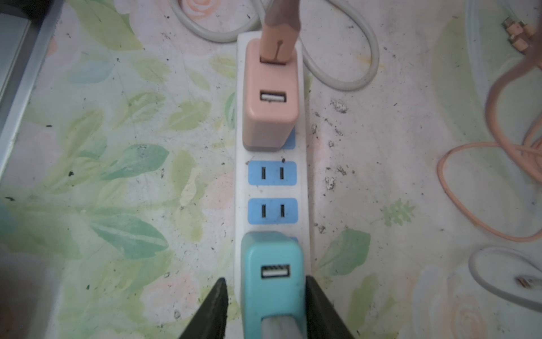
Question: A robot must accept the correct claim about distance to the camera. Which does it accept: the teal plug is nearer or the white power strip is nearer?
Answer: the teal plug is nearer

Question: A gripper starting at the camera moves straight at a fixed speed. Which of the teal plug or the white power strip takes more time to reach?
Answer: the white power strip

